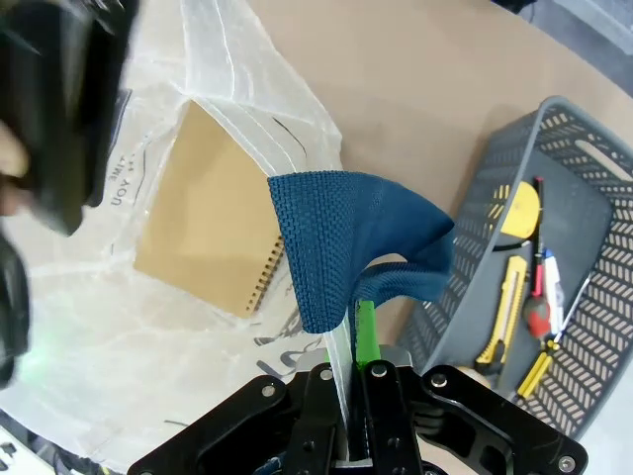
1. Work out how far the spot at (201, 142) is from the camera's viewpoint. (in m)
0.353 metres
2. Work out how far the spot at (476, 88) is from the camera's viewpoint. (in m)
0.341 metres
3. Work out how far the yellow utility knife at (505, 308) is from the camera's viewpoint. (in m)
0.366 metres
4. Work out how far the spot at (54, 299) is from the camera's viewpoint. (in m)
0.388 metres
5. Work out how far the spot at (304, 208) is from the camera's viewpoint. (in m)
0.090 metres
